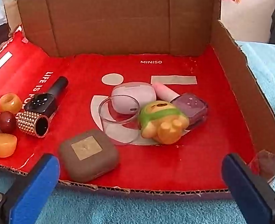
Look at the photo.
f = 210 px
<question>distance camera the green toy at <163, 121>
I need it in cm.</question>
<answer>It's 17.8 cm away.</answer>
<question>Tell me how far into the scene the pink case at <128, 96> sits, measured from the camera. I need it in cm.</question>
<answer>It's 22.3 cm away.</answer>
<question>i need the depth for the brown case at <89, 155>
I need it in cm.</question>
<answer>17.0 cm from the camera.</answer>
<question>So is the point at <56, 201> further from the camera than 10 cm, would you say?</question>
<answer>Yes</answer>
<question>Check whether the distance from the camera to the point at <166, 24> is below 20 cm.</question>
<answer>No</answer>
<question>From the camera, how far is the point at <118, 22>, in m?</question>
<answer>I'd estimate 0.314 m.</answer>
